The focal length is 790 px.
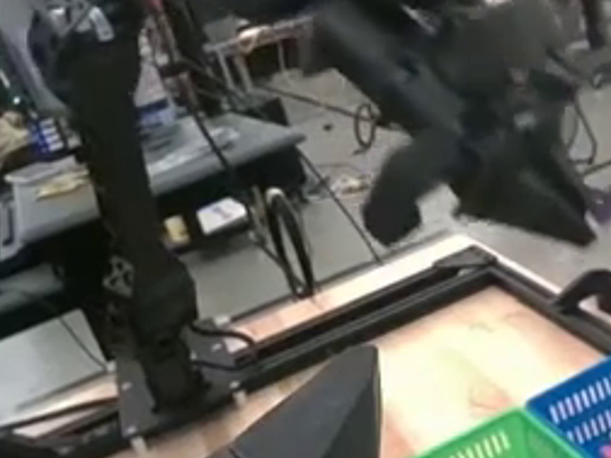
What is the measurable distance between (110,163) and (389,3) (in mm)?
344

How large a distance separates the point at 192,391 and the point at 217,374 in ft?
0.095

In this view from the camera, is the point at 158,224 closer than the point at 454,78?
No

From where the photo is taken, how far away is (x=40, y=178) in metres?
1.572

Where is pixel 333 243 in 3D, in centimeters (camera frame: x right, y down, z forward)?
(13.5, 6.5, 344.6)

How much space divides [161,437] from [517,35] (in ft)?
1.859

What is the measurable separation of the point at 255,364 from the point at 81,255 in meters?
0.446

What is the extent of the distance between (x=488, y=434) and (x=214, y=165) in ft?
2.642

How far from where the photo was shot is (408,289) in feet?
2.993

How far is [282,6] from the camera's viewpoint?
46.1cm

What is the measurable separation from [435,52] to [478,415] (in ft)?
1.188

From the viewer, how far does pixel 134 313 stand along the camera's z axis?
0.778 m

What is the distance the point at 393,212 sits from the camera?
39.7 cm

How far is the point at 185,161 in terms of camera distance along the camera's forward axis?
4.331 feet

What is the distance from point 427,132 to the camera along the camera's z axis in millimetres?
414

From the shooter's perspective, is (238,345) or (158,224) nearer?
(158,224)

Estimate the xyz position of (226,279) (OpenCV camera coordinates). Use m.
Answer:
(-0.314, 0.216, 3.405)

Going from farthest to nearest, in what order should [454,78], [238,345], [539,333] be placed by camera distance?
[238,345] → [539,333] → [454,78]

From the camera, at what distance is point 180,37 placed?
4.850ft

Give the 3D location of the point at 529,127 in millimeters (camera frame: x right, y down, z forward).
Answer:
(127, -57, 431)

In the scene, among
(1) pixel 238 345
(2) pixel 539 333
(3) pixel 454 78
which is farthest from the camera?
(1) pixel 238 345

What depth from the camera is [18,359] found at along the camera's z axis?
3075mm
